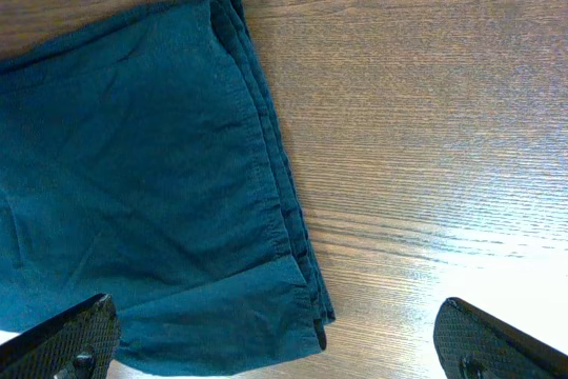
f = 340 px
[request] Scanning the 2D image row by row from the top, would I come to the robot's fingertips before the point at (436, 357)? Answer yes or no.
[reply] yes
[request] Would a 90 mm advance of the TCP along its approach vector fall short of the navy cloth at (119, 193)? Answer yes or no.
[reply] yes
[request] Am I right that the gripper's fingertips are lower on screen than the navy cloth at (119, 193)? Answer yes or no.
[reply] yes
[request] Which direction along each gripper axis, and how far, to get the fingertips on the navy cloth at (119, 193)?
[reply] left by 138 mm / down by 55 mm / forward by 194 mm
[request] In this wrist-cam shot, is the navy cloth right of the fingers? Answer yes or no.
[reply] no
